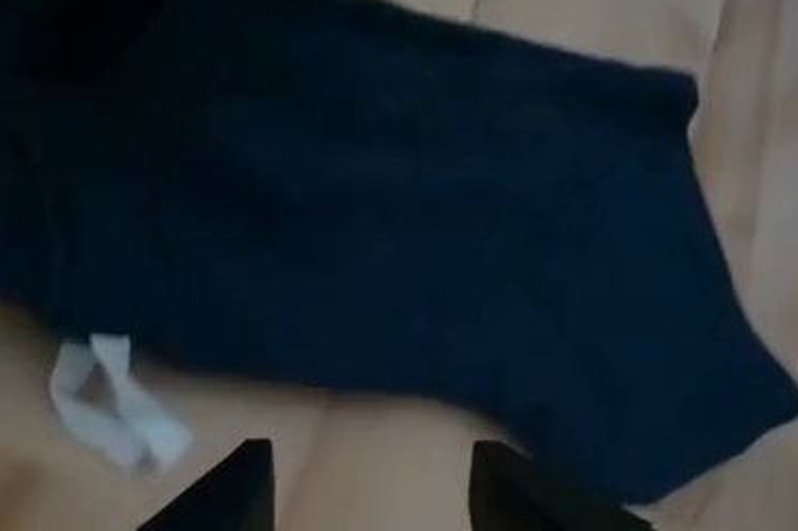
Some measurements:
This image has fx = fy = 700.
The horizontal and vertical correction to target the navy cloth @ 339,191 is 0.4 cm left and 2.4 cm up.
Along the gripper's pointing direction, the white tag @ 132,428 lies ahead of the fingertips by 9.6 cm.
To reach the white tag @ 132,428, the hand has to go left.
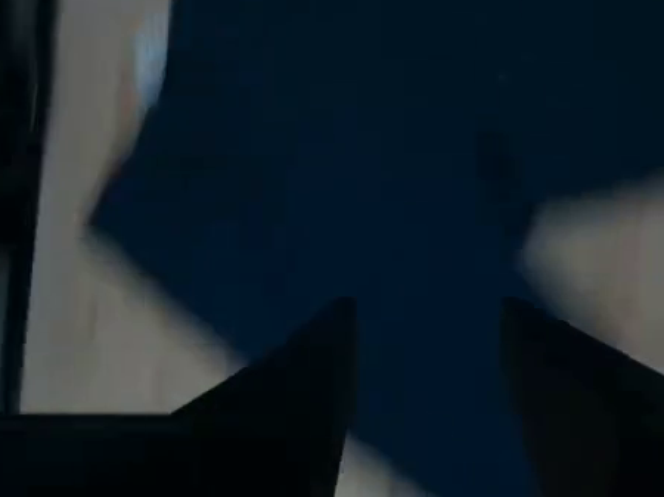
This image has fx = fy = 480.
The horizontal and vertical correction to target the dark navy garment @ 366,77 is 1.7 cm left and 4.6 cm up.
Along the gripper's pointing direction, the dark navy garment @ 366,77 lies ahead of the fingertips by 14.1 cm.
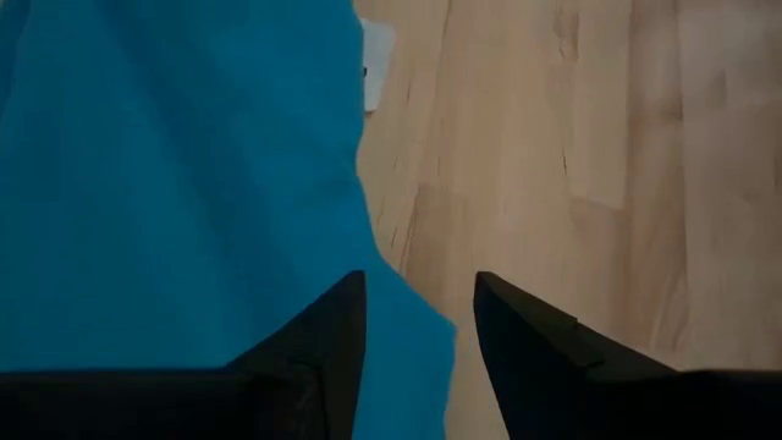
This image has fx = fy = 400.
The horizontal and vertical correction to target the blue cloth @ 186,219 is 9.5 cm left and 0.3 cm up.
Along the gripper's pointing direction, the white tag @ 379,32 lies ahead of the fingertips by 13.6 cm.
